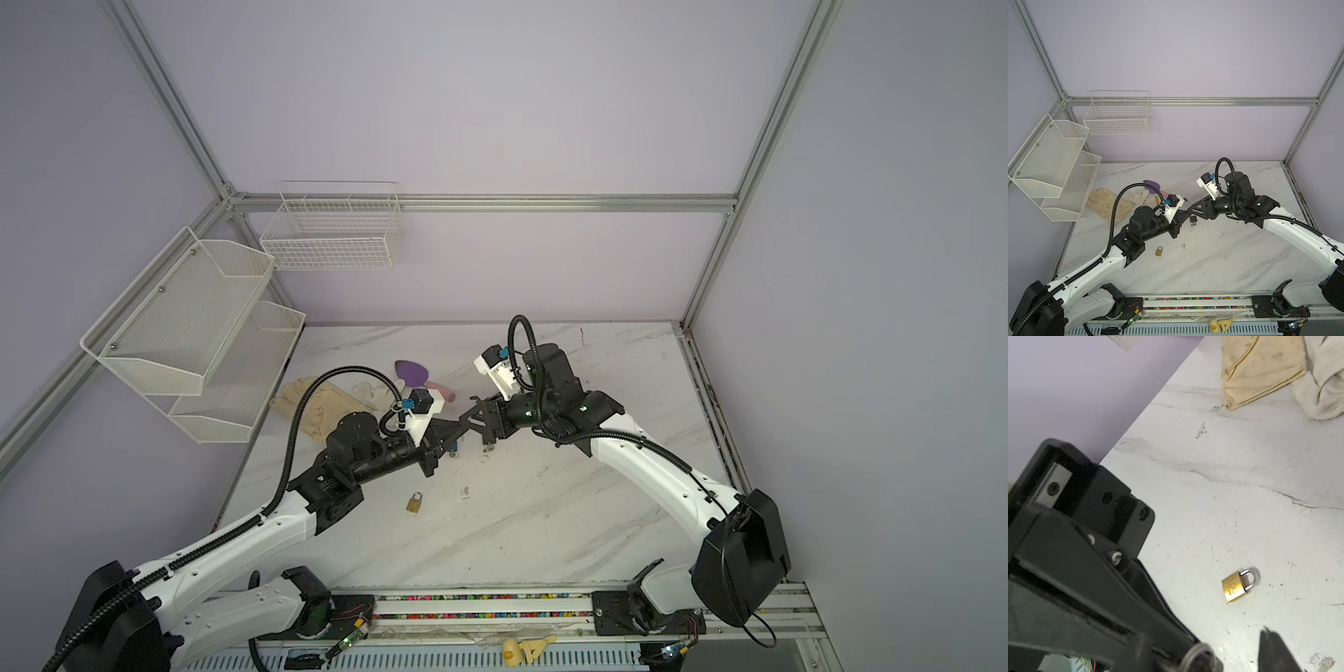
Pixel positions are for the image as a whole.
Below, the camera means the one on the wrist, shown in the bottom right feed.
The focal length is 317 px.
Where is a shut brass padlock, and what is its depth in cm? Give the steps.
Position in the image: (1237, 584)
Edge pixels: (1223, 593), (1258, 571)
Span in the image = √((1258 − 1223)² + (593 − 571)²) = 41 px
True span ≈ 4.6 cm
Distance = focal length × true span / span in the image = 317 × 4.6 / 41 = 35.6 cm
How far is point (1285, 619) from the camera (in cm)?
32.3
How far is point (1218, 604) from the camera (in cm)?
37.4
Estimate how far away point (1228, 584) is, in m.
0.366
